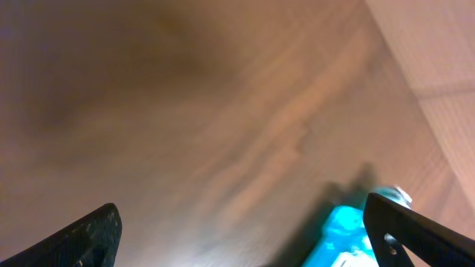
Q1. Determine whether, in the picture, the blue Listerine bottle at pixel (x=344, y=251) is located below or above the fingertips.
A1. below

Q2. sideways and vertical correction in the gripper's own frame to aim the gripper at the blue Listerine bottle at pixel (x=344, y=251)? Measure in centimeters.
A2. 9.0 cm right, 10.2 cm down

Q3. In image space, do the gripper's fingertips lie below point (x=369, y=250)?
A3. no

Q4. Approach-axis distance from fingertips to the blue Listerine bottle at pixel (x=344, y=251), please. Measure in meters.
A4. 0.069 m

